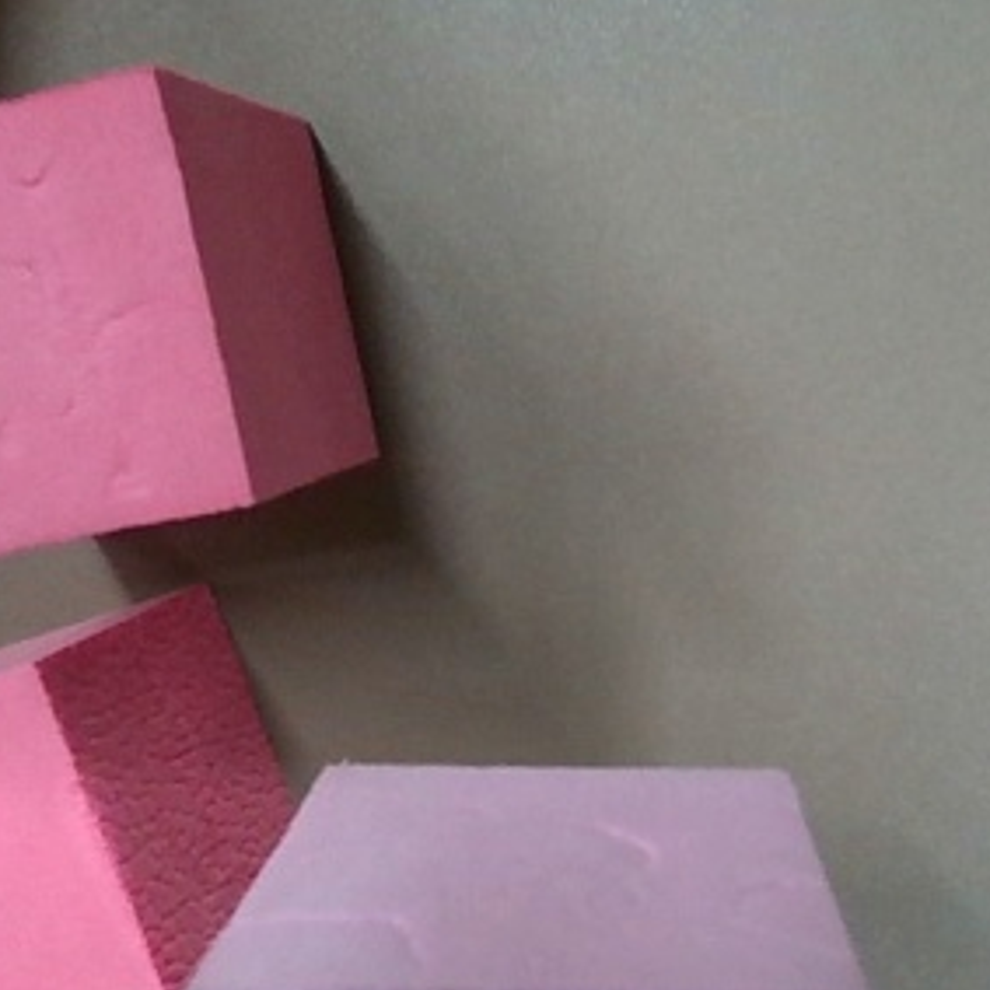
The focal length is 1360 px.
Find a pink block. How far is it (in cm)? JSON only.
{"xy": [75, 313], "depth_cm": 18.5}
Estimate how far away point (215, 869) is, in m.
0.229
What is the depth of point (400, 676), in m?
0.253
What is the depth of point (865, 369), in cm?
23.1
